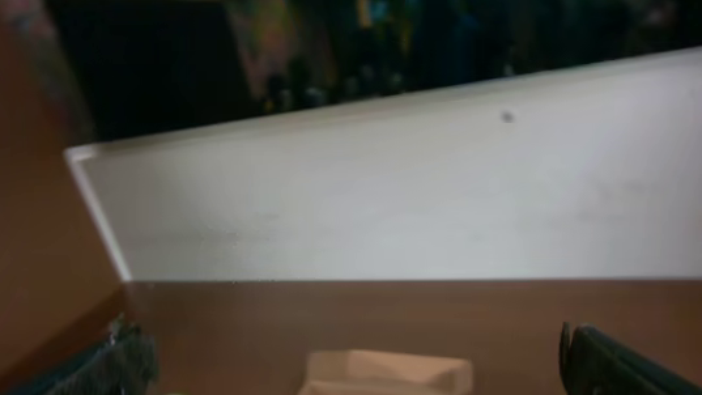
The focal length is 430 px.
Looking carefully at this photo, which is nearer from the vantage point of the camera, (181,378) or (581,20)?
(581,20)

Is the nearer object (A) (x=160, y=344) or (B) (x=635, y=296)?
(B) (x=635, y=296)

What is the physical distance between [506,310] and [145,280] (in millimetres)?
958

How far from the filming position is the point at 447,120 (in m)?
0.781

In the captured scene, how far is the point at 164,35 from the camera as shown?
94.9 cm

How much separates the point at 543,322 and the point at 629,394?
0.733 meters

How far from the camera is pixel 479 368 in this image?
65.5cm

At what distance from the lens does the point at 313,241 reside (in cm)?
97.2

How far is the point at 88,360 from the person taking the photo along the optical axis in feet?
0.244

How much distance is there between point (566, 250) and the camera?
0.802 m

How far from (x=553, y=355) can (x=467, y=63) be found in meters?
0.509

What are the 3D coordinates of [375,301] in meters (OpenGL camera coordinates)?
(0.052, -0.215, -0.882)

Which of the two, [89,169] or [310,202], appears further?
[89,169]

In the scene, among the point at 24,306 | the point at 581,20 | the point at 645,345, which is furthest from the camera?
the point at 24,306

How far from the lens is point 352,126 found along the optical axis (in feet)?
2.761

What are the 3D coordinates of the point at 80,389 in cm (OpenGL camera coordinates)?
(-4.5, -3.2, -7.2)

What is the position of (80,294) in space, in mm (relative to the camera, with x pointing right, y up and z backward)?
(-690, -249, -1094)

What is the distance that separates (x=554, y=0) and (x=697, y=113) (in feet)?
0.950

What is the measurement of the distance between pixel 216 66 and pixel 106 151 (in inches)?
15.18

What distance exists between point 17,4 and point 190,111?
0.519m

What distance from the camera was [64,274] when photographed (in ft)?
3.472

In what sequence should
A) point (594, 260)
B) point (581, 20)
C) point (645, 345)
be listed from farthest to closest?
point (594, 260), point (581, 20), point (645, 345)

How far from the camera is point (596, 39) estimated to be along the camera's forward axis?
0.679 meters
